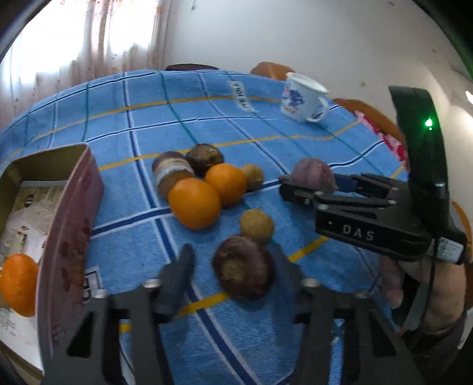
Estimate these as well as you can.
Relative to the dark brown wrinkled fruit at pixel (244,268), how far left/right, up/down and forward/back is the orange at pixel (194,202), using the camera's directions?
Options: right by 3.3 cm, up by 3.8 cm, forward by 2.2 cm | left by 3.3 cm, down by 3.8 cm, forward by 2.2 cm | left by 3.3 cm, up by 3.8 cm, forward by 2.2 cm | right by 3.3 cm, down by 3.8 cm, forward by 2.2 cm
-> left by 3.3 cm, up by 3.8 cm, forward by 2.2 cm
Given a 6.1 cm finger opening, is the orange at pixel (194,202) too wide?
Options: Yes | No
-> No
